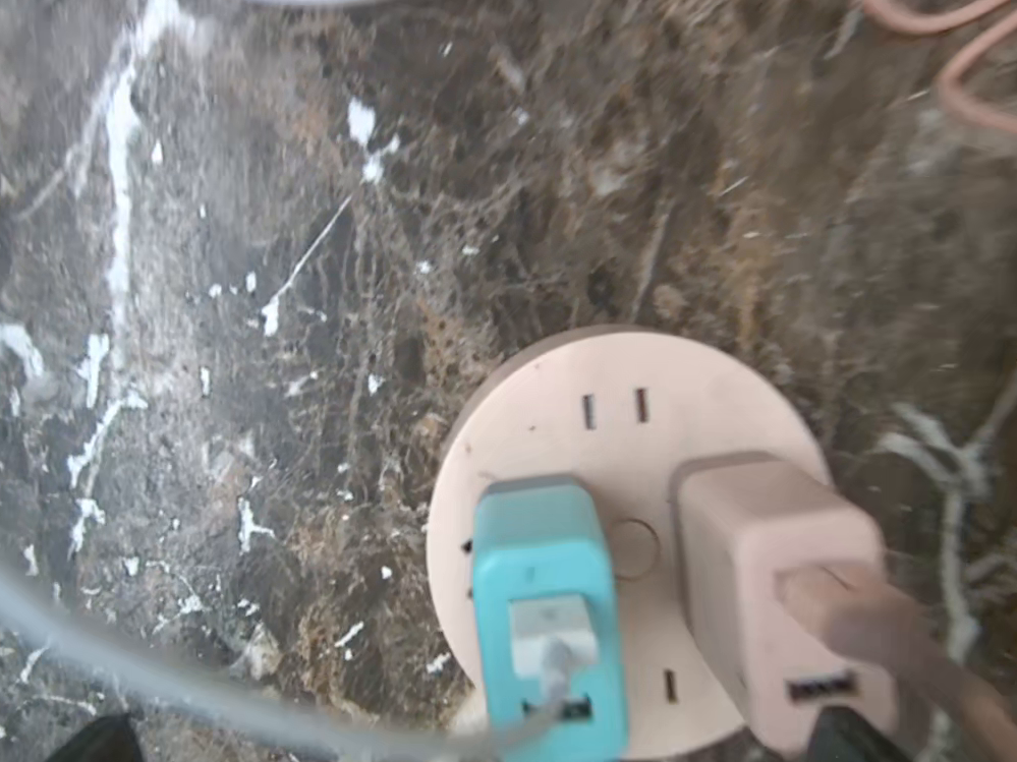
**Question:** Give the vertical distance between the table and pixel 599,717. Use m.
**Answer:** 0.074 meters

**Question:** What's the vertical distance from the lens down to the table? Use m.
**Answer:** 0.192 meters

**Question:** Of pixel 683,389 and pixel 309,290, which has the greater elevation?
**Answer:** Pixel 683,389

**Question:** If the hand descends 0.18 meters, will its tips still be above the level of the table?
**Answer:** Nope

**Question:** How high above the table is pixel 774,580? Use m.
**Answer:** 0.076 meters

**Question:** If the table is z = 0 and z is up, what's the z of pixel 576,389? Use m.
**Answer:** 0.029 meters

